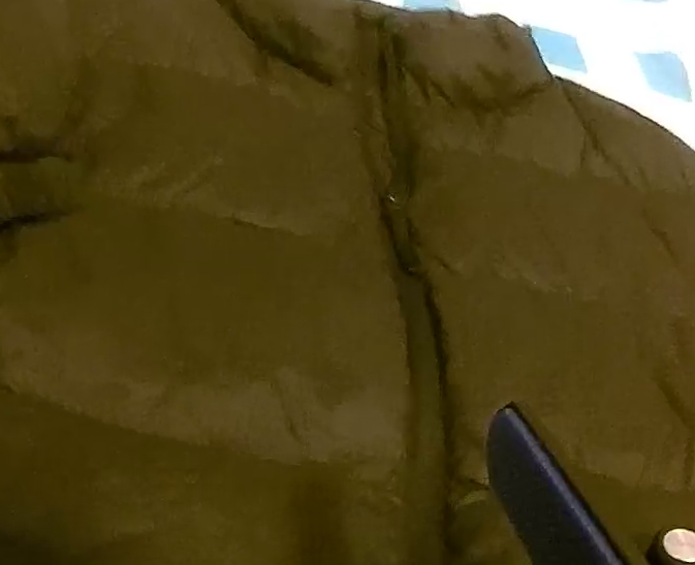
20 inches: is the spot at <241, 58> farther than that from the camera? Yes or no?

no

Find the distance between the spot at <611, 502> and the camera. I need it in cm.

8.7 centimeters

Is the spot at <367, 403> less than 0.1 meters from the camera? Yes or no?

no

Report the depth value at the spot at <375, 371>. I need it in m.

0.206 meters

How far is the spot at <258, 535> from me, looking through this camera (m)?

0.156 meters

